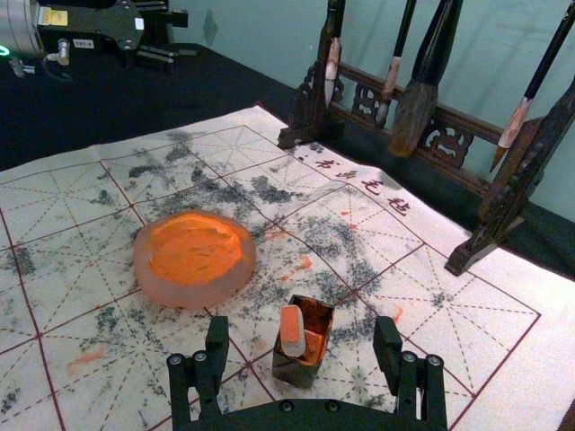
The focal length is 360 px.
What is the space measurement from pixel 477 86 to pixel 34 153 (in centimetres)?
50.9

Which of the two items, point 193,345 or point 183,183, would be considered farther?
point 183,183

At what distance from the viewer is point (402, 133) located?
0.320 m

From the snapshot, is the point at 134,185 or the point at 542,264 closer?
the point at 542,264

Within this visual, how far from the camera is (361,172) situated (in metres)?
0.402

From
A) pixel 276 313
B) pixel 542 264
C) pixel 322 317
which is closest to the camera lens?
pixel 322 317

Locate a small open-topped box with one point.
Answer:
[296,370]

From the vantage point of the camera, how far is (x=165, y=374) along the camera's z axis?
0.697ft

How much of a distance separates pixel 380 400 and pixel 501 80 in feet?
1.157

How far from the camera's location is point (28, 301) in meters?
0.249

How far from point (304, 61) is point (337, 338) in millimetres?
493

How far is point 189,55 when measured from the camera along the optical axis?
369 mm

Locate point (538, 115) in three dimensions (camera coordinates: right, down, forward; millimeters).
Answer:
(256, -101, 353)

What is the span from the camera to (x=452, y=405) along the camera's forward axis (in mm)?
210

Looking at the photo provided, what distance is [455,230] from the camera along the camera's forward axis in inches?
13.38

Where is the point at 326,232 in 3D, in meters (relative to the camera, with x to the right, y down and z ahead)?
(0.037, 0.015, 0.319)

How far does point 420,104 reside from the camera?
0.982ft

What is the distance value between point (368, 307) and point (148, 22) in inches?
15.23
